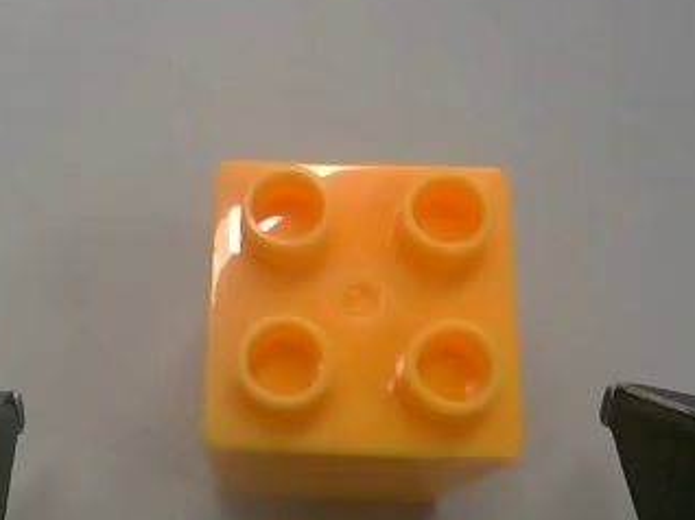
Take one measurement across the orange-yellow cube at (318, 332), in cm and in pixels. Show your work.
Actual size ≈ 3.3 cm
Edges: (207, 331), (517, 335)
Size in the image = √((517 - 207)² + (335 - 331)²) = 310 px
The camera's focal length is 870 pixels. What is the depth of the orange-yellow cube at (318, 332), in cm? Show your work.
Depth = focal length × actual size / size in the image = 870 × 3.3 / 310 = 9.3 cm
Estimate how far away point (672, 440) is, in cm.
8.7
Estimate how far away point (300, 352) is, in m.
0.093
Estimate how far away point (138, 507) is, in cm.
11.5
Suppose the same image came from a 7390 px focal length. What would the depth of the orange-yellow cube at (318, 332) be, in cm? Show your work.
Depth = focal length × actual size / size in the image = 7390 × 3.3 / 310 = 78.7 cm
